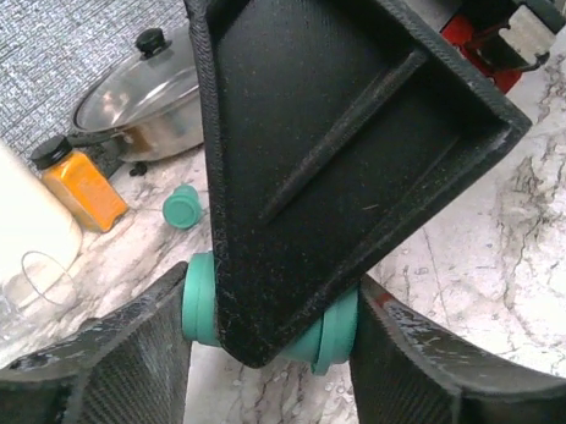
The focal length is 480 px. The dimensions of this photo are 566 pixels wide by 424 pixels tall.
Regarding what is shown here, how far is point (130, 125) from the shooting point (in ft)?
1.68

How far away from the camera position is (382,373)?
92 mm

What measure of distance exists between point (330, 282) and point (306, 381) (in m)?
0.20

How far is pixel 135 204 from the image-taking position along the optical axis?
541 millimetres

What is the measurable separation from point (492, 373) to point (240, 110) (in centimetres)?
6.7

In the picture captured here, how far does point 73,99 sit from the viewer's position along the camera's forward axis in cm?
65.9

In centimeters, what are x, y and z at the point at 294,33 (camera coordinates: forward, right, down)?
(9.7, 0.2, -3.6)

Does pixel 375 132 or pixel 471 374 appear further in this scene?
pixel 375 132

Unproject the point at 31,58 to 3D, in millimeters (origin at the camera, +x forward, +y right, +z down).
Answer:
(610, -325, -199)

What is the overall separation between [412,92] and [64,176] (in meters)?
0.45

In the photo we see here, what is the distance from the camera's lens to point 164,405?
99 mm

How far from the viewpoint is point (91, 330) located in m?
0.09

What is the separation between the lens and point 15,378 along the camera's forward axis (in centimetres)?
6.2

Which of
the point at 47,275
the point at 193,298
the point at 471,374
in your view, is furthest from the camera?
the point at 47,275

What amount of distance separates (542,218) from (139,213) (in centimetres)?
38.8

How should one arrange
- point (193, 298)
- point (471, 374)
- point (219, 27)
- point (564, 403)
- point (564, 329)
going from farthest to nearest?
point (564, 329), point (193, 298), point (219, 27), point (471, 374), point (564, 403)

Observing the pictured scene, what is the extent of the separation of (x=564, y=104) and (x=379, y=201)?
35.2 cm

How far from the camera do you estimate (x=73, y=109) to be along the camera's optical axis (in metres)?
0.63

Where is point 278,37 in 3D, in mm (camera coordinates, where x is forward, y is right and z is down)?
(97, -1, -35)

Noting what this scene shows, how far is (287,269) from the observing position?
10.9 cm

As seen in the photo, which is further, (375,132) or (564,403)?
(375,132)
